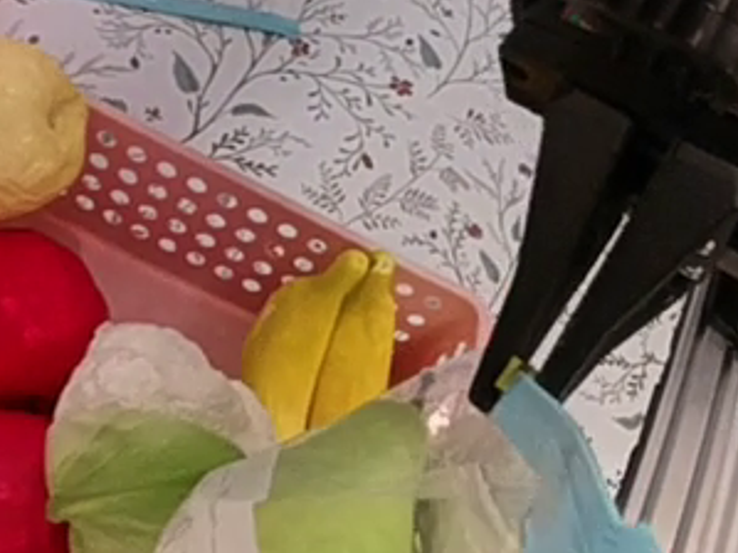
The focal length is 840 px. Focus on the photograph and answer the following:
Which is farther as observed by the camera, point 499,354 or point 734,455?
point 734,455

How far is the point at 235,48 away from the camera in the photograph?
1.675 ft

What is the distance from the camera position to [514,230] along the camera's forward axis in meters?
0.540

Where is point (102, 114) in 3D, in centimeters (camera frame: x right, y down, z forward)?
(-11.4, -6.5, 34.0)

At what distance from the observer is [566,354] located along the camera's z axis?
192 millimetres

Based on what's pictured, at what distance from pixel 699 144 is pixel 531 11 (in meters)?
0.053

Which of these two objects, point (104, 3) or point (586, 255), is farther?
point (104, 3)

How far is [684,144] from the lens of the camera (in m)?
0.180

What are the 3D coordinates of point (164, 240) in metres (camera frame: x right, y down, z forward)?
(-0.097, -0.016, 0.393)

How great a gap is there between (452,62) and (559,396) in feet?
1.477

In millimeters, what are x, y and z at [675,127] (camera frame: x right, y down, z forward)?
(70, -34, 183)

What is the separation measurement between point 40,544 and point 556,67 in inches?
8.59

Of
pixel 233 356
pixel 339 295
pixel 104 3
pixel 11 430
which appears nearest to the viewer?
pixel 11 430

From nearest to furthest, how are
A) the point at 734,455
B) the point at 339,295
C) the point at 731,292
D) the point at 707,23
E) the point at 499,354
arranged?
the point at 707,23 → the point at 499,354 → the point at 339,295 → the point at 734,455 → the point at 731,292

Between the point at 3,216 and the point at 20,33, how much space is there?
189mm

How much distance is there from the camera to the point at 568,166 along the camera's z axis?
19.0cm

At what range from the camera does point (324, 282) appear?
1.147ft

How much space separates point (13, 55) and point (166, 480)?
164 millimetres

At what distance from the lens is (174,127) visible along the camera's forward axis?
0.459m

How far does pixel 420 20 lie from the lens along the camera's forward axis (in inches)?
24.09

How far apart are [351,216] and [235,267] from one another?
4.26 inches

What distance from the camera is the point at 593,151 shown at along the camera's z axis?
188 millimetres

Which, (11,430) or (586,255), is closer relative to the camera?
(586,255)
